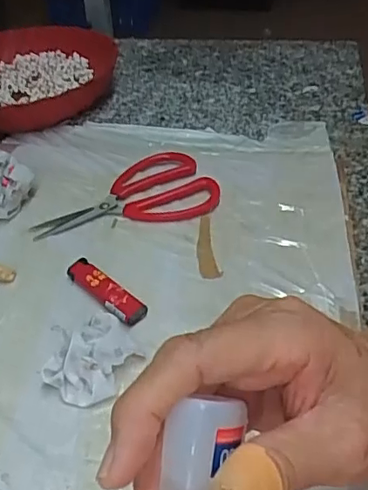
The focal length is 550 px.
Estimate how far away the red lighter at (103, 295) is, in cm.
40.6
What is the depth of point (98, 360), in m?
0.349
